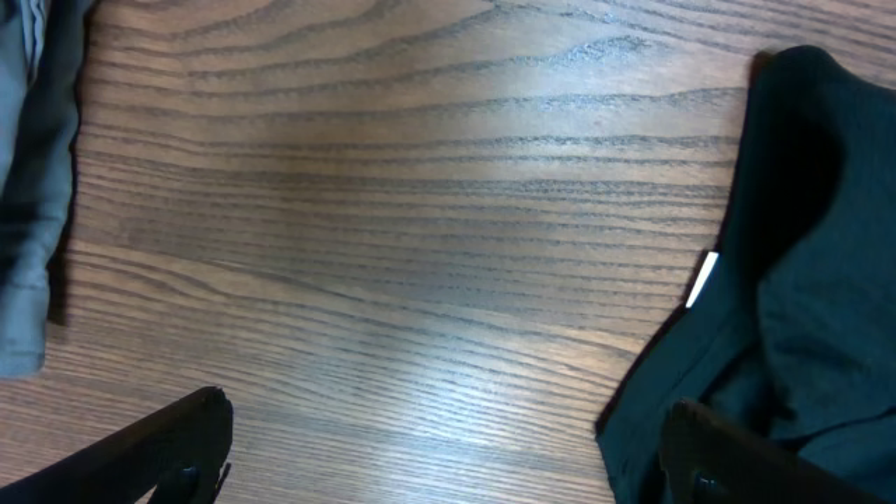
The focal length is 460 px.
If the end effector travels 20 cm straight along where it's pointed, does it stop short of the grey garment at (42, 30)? no
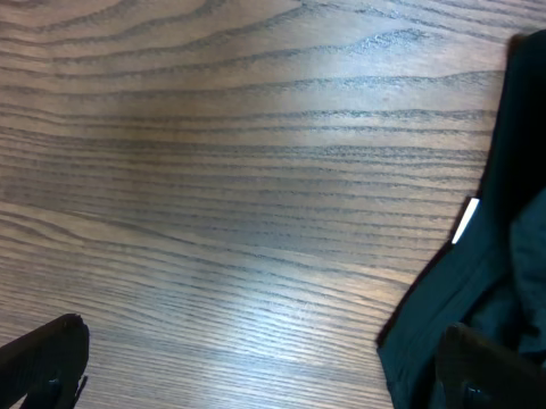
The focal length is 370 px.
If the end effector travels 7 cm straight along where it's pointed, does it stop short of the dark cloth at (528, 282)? yes
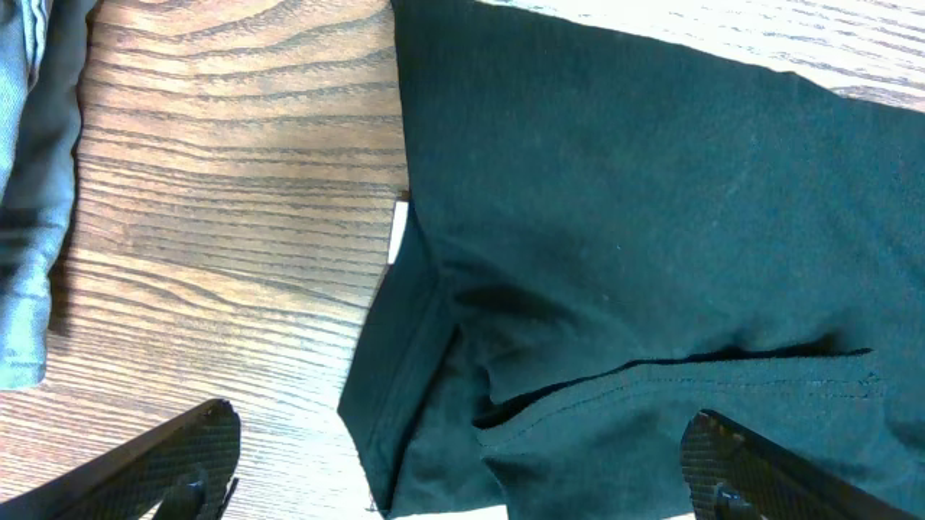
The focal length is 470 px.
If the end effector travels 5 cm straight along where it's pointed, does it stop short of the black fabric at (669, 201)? yes
